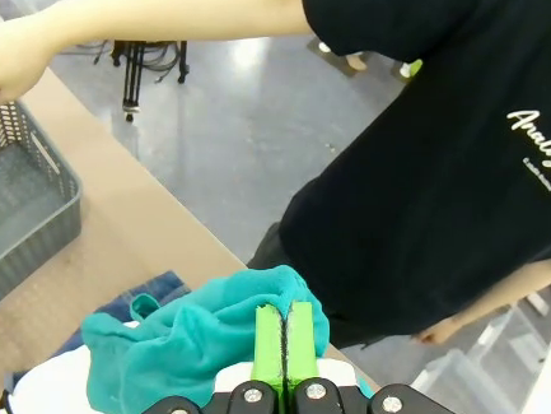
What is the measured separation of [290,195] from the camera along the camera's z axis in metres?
1.794

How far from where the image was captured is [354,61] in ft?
7.181

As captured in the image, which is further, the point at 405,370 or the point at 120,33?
the point at 405,370

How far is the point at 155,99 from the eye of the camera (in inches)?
71.32

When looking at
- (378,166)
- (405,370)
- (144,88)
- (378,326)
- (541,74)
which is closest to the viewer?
(541,74)

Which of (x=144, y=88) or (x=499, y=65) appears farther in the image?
(x=144, y=88)

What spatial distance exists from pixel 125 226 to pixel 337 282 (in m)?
0.341

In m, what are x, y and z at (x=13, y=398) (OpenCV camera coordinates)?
(-0.321, 0.226, 0.463)

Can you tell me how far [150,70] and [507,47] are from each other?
1712 millimetres

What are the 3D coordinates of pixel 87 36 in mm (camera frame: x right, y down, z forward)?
(-191, -171, 418)

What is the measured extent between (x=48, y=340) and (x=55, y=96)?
1.347 ft

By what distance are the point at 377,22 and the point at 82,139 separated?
504 millimetres

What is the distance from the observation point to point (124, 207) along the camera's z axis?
2.236 feet

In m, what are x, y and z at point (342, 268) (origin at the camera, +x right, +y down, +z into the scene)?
(0.103, 0.094, 0.700)

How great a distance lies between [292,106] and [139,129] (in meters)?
0.666

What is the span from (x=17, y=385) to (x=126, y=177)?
1.164 ft

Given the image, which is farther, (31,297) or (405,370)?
(405,370)

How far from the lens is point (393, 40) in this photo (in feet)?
1.471

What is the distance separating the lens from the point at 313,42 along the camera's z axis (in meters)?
2.217

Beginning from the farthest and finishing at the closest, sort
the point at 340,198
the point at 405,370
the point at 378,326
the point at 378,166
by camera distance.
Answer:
the point at 405,370 > the point at 378,326 > the point at 340,198 > the point at 378,166

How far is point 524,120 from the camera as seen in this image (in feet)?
1.304

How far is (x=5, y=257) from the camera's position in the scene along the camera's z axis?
0.487 m

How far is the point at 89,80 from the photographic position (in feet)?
5.772
